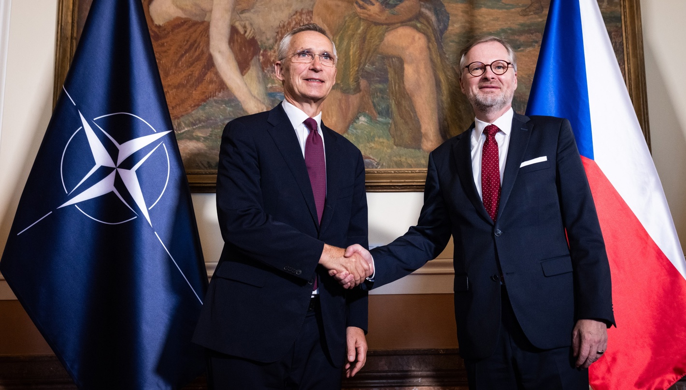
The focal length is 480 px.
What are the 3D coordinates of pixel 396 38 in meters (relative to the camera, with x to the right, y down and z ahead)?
(0.32, -0.93, 2.89)

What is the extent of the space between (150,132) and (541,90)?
197 cm

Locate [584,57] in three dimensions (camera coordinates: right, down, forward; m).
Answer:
(1.25, -0.71, 2.51)

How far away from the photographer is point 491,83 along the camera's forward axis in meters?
1.95

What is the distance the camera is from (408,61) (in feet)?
9.43

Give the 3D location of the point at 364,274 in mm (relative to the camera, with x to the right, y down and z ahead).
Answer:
(77, 289, 1767)

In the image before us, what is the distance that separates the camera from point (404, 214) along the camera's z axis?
2.80 meters

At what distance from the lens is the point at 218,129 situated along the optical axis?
280 cm

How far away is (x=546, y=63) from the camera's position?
8.41 feet

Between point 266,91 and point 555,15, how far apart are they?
5.40ft

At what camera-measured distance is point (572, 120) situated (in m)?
2.43

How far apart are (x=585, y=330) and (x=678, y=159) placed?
73.0 inches

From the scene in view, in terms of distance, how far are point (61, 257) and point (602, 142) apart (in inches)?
101

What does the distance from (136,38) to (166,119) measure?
425 millimetres

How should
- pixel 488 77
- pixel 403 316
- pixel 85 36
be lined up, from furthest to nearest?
pixel 403 316, pixel 85 36, pixel 488 77

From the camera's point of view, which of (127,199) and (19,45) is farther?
(19,45)

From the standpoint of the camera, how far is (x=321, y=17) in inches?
114

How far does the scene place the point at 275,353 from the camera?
1.57 m

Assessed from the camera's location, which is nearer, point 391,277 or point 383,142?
point 391,277

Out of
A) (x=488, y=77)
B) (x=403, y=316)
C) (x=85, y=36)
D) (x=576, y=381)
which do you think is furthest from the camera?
(x=403, y=316)

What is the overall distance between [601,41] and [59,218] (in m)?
2.79

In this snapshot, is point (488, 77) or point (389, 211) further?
point (389, 211)

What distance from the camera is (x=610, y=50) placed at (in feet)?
8.23
